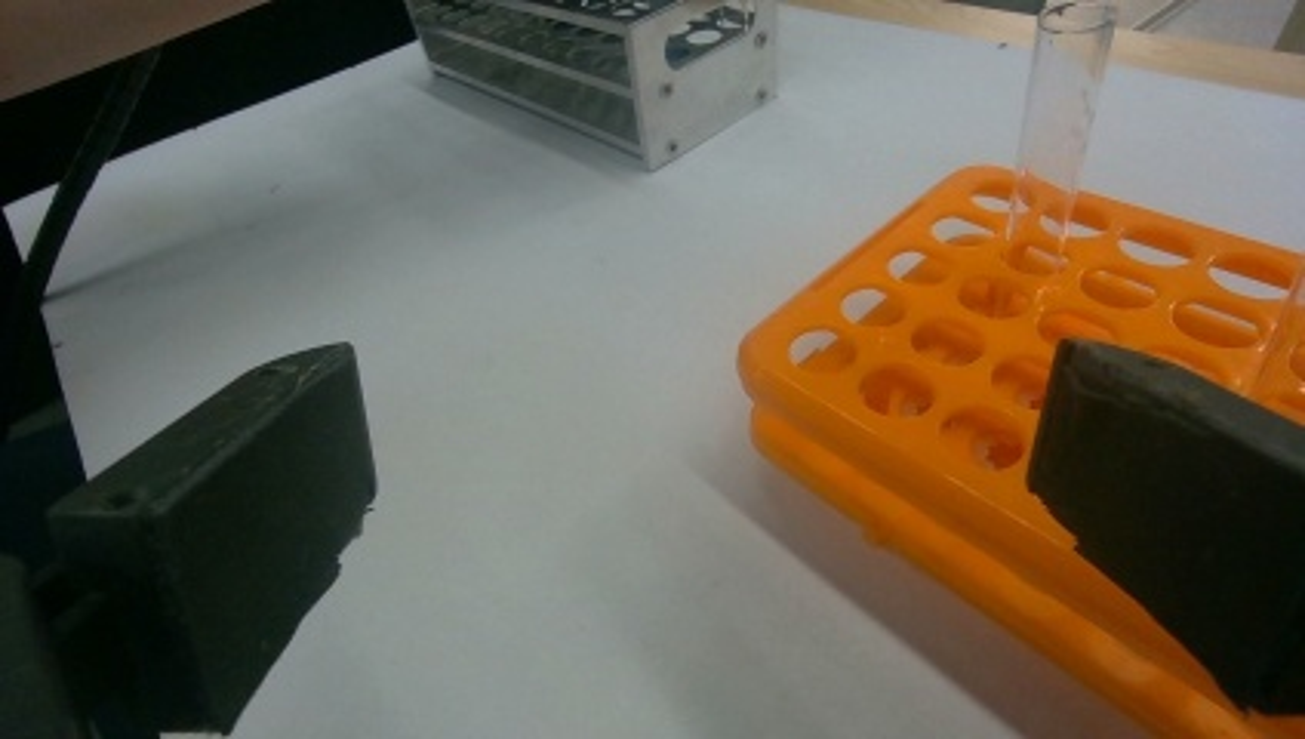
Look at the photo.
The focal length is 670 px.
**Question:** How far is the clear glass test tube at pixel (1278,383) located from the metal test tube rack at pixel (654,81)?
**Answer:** 0.263 m

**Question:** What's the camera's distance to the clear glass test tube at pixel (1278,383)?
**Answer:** 0.147 m

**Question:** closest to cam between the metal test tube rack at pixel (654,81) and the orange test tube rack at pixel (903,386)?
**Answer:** the orange test tube rack

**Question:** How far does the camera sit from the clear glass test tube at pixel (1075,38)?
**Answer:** 0.139 m

